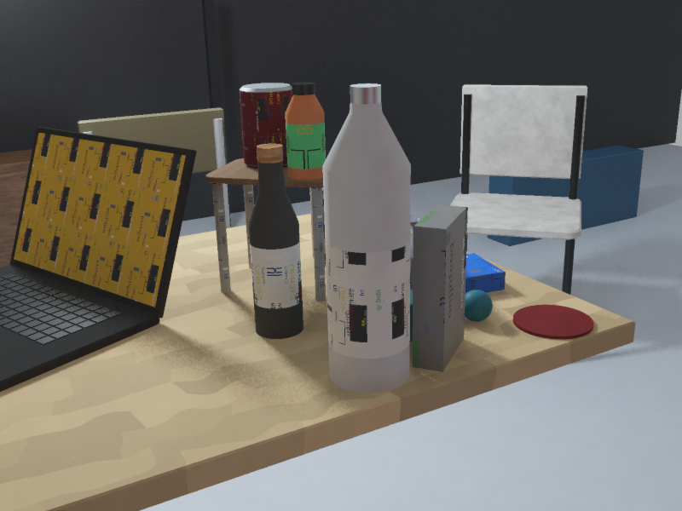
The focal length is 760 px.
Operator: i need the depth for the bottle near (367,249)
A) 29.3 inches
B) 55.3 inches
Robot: A)
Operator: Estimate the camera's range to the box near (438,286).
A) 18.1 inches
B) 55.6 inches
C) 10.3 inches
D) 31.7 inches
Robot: D)
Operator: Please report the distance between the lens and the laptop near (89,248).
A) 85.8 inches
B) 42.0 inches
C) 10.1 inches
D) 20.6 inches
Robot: B)
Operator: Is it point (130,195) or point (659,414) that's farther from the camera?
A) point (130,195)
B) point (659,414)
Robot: B)
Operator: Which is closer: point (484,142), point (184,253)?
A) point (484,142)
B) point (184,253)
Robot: B)
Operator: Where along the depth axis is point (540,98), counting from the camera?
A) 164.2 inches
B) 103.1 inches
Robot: B)
